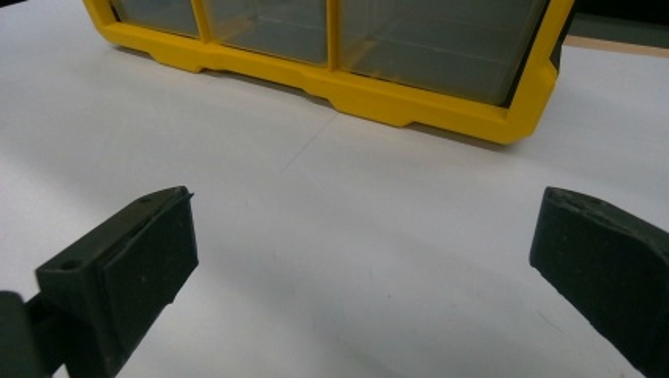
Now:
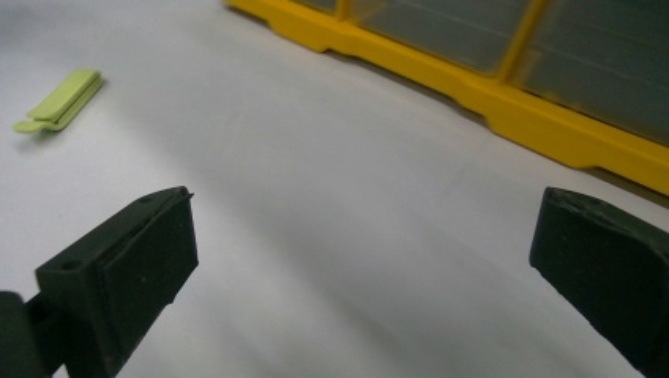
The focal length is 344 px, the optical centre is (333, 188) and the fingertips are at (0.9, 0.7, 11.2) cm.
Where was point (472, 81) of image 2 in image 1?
[309, 72]
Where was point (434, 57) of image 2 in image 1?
[282, 59]
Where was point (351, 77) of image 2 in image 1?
[221, 88]
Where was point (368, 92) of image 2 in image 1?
[236, 97]
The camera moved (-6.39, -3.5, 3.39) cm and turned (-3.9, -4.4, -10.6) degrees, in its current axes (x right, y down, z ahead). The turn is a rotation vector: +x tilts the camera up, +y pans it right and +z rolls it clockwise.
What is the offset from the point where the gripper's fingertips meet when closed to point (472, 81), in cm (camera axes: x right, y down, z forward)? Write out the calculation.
In image 1: (309, 72)
Lens distortion: small
Without the rotation = (309, 72) rotated by (3.9, 4.4, 10.6) degrees = (360, 45)
Disparity in x = 360 - 472 = -112 px
Pixels from centre = 360 - 333 = 27 px
Depth = (focal length · move right - pixels from centre · move ahead) / disparity = (344 · (-6.39) - 27 · 3.39) / (-112) = (-2198.16 - 91.53) / (-112) = -2289.69 / (-112) = 20.4 cm
Right of the camera = (x - centre x) · depth / focal length = (472 - 333) · 20.4 / 344 = 8.2 cm
Down from the camera = (y - centre y) · depth / focal length = (81 - 188) · 20.4 / 344 = -6.3 cm
Offset = (right, down, depth) - fingertips = (8.2, -6.3, 20.4) - (0.9, 0.7, 11.2) = (7.3, -7.0, 9.2) cm
Between the fingers? no
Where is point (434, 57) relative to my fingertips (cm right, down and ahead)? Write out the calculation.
In image 1: (282, 59)
Lens distortion: small
Without the rotation = (282, 59) rotated by (3.9, 4.4, 10.6) degrees = (335, 28)
Disparity in x = 335 - 434 = -99 px
Pixels from centre = 335 - 333 = 2 px
Depth = (focal length · move right - pixels from centre · move ahead) / disparity = (344 · (-6.39) - 2 · 3.39) / (-99) = (-2198.16 - 6.78) / (-99) = -2204.94 / (-99) = 22.3 cm
Right of the camera = (x - centre x) · depth / focal length = (434 - 333) · 22.3 / 344 = 6.5 cm
Down from the camera = (y - centre y) · depth / focal length = (57 - 188) · 22.3 / 344 = -8.5 cm
Offset = (right, down, depth) - fingertips = (6.5, -8.5, 22.3) - (0.9, 0.7, 11.2) = (5.6, -9.2, 11.1) cm
Between the fingers? no
